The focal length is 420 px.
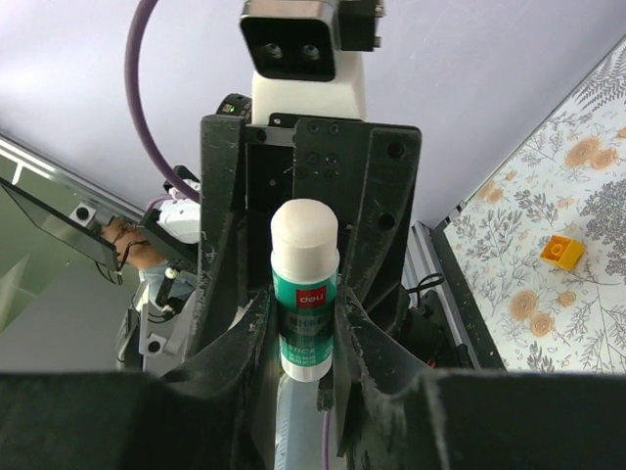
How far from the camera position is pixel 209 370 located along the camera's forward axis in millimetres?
74

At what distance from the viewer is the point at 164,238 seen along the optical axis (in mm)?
497

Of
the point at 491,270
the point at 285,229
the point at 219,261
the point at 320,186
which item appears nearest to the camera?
the point at 285,229

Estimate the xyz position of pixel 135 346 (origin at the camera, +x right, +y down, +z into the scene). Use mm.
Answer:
(-279, 174, 656)

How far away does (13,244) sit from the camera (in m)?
2.60

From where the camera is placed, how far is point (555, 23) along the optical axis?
0.67 m

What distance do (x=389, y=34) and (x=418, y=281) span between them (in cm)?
40.8

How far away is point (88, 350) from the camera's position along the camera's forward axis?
2.17 m

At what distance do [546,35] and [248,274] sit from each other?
0.69m

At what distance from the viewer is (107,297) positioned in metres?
2.44

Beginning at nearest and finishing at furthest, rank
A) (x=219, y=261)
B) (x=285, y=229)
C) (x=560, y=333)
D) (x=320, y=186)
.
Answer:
1. (x=285, y=229)
2. (x=219, y=261)
3. (x=320, y=186)
4. (x=560, y=333)

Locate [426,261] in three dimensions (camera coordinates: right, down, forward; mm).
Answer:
(201, 48, 748)

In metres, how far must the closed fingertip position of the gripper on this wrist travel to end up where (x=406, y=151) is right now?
0.08

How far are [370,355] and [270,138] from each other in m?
0.16

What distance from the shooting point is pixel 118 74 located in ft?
2.37

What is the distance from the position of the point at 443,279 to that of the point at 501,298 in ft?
0.41

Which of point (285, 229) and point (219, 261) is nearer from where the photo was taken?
point (285, 229)

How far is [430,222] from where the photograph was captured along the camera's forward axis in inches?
33.78

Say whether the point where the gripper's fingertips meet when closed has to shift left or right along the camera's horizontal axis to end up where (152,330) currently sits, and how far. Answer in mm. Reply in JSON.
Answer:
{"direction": "left", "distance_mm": 257}

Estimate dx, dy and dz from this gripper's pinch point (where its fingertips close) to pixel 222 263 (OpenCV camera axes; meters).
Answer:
(-0.039, -0.007, 0.044)

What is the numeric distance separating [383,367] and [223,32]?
0.72m

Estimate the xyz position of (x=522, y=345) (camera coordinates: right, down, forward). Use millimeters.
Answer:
(238, 125, 478)

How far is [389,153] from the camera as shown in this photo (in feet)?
0.63

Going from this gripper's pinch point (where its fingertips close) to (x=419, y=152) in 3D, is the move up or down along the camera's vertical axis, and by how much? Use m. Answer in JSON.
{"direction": "up", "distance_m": 0.057}

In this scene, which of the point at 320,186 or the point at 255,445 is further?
the point at 320,186

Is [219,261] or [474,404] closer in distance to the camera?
[474,404]

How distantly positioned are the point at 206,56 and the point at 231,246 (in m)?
0.60
